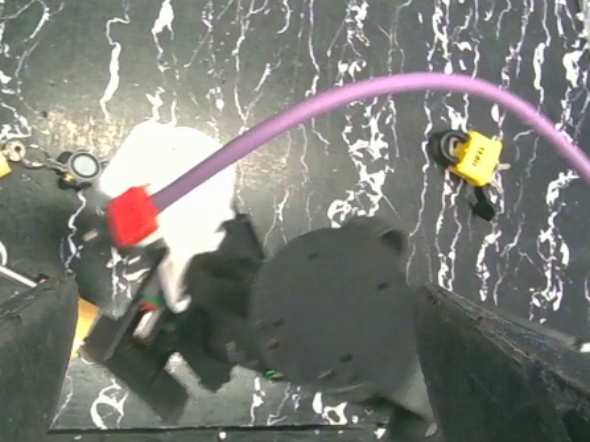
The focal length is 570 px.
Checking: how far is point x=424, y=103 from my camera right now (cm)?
59.3cm
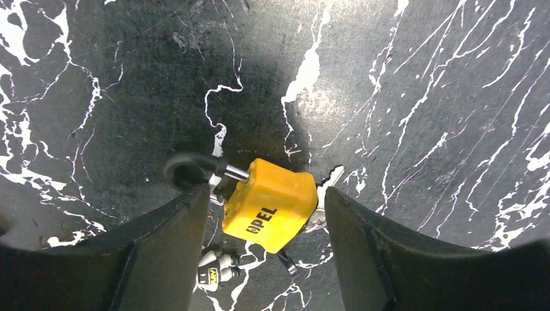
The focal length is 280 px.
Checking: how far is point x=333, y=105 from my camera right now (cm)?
14.6cm
